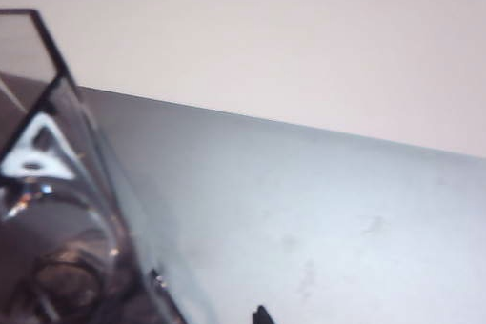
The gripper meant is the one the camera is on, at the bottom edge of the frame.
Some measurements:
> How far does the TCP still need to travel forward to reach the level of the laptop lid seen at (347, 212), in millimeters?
75 mm.
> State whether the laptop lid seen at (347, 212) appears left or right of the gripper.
Right.
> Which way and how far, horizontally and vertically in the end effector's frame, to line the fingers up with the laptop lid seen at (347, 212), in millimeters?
55 mm right, 30 mm down.
